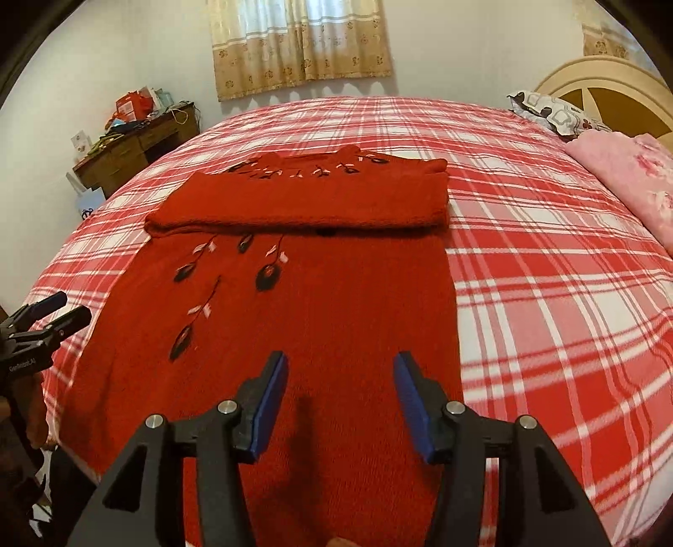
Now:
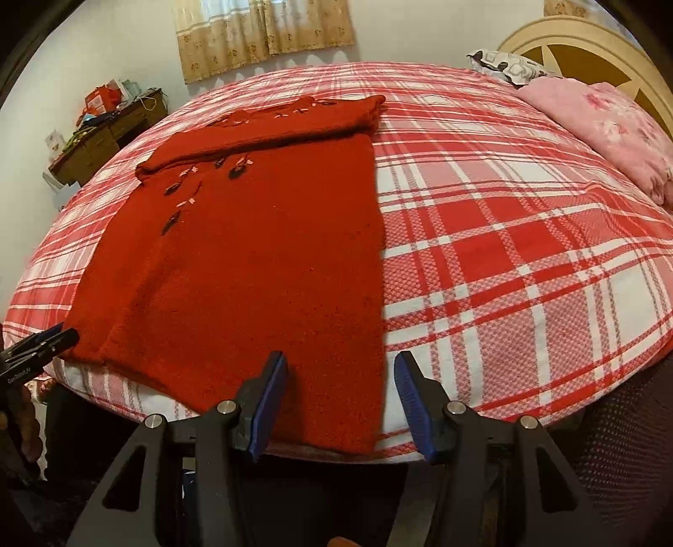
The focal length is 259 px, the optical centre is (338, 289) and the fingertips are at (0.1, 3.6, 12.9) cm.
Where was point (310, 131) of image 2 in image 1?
[366, 221]
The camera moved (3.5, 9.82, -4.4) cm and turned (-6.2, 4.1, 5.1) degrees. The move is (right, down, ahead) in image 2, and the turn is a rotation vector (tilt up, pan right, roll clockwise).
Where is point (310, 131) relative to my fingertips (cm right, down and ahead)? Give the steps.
In image 1: (366, 221)
Lens distortion: too large to triangulate
Estimated depth: about 26.2 cm
Right of the camera: about -3.3 cm
Down from the camera: about -18.6 cm
Offset = (right, down, depth) - fingertips = (-3.3, -18.6, 26.2) - (0.1, 3.6, 12.9) = (-3.4, -22.2, 13.3) cm
Would the fingertips close on that exact spot? no
